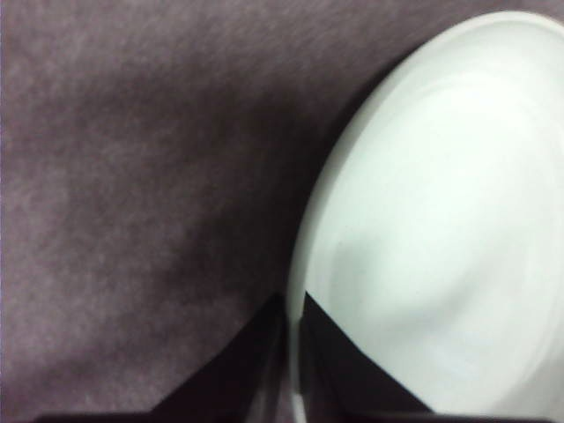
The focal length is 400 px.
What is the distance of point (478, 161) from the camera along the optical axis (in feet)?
0.526

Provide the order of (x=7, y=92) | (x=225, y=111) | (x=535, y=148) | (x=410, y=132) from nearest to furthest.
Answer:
(x=7, y=92) < (x=225, y=111) < (x=410, y=132) < (x=535, y=148)

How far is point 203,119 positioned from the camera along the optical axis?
11.3 cm

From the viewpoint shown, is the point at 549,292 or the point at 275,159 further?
the point at 549,292

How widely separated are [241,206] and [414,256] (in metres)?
0.072

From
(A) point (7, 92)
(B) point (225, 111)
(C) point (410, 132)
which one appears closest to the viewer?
(A) point (7, 92)

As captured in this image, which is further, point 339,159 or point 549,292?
point 549,292

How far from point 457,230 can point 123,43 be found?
0.441 feet

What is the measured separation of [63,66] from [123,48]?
0.015 metres

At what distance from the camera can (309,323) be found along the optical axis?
102mm

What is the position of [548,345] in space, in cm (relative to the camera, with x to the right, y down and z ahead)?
(12.7, 6.6, 19.6)

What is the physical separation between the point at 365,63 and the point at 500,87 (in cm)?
5.9

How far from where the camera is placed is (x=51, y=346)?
4.03 inches

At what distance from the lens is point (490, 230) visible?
16.9cm

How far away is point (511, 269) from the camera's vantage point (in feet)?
0.585

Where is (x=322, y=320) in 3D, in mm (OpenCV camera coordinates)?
(9, 29, 104)

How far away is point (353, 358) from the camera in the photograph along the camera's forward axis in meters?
0.085

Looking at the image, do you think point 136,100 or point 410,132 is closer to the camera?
point 136,100

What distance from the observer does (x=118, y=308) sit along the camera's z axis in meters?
0.109

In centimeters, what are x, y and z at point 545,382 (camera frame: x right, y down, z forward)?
(12.4, 8.4, 19.4)

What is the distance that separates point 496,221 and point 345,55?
0.318ft

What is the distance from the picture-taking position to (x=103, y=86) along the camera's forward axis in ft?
0.329

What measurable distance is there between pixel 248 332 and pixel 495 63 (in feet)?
0.430
